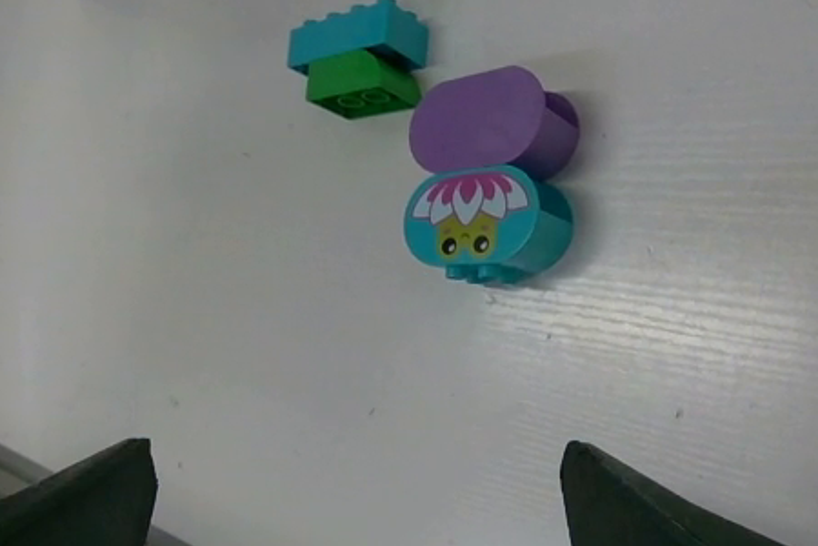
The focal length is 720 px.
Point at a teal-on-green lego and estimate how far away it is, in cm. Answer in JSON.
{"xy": [386, 30], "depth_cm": 31.5}
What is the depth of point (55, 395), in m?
0.556
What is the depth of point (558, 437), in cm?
28.9
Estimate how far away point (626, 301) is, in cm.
27.3
